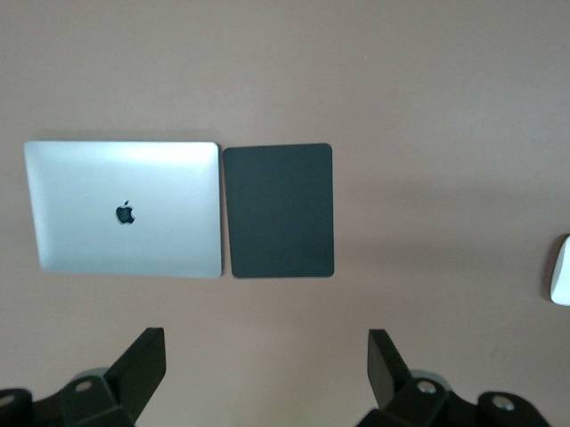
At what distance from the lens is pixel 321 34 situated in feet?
1.572

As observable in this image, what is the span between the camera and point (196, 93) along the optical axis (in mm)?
504

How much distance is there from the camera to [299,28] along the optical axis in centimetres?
47.9

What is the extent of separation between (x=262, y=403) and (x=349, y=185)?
409 millimetres

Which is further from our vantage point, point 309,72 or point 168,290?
point 168,290

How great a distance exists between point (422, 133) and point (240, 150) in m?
0.267

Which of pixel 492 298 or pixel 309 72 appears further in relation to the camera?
pixel 492 298

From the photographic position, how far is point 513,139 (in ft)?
1.622

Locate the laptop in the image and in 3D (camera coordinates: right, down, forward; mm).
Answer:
[123,207], at (-256, -15, 536)

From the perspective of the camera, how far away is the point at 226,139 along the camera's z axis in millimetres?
514

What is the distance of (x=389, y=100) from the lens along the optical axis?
1.616 feet

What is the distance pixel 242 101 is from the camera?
0.503 metres

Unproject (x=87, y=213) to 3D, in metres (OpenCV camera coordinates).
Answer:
(-0.317, -0.005, 0.542)

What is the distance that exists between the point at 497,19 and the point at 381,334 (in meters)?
0.516

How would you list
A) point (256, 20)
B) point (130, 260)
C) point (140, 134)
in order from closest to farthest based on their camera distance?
point (256, 20) < point (140, 134) < point (130, 260)

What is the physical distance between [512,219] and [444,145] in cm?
15.5

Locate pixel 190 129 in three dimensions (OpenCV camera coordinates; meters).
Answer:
(-0.146, -0.131, 0.514)

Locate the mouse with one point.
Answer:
(561, 271)

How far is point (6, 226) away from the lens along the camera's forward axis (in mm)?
560
